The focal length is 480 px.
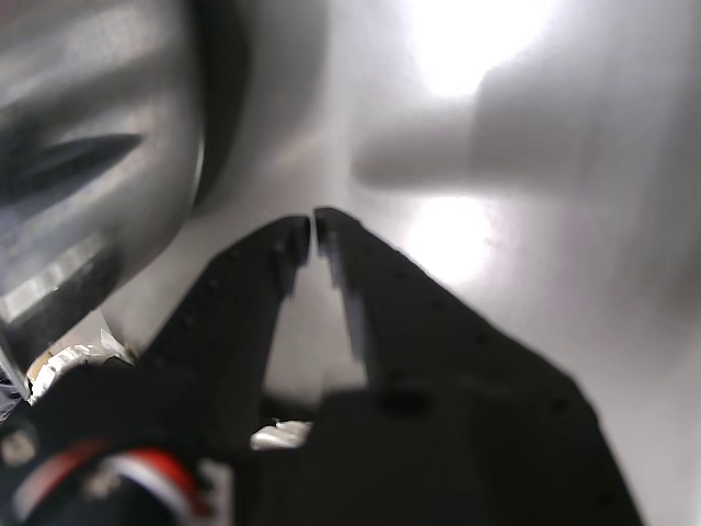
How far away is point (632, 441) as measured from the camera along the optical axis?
0.130m

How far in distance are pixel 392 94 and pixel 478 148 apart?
0.97 inches

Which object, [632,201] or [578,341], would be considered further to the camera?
[578,341]

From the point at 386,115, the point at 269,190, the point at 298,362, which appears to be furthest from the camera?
the point at 298,362

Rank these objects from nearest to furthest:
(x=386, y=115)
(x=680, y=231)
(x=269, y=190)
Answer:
(x=680, y=231) < (x=386, y=115) < (x=269, y=190)

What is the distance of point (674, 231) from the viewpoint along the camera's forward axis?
0.289 feet

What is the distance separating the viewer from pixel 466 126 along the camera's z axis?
4.15 inches

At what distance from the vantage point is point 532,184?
10.5cm

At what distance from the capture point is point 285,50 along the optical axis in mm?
119

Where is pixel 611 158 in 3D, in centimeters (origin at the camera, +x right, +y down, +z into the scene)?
(6.1, -2.4, 8.9)

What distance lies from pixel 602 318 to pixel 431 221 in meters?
0.057

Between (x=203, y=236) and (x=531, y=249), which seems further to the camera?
(x=203, y=236)

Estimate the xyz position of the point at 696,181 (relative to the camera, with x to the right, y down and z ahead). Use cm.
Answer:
(8.1, -1.9, 7.8)

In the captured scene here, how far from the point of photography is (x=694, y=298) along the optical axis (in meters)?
0.093

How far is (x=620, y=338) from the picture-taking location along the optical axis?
113mm

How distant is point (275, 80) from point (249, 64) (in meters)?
0.011

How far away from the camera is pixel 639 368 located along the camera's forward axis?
11.4 cm

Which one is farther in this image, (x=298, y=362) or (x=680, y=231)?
(x=298, y=362)

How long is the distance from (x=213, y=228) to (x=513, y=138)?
125 millimetres

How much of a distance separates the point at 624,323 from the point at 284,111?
115mm

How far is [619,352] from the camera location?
4.57 inches

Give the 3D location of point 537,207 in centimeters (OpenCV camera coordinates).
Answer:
(4.9, -1.4, 10.8)

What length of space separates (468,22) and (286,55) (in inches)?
2.08
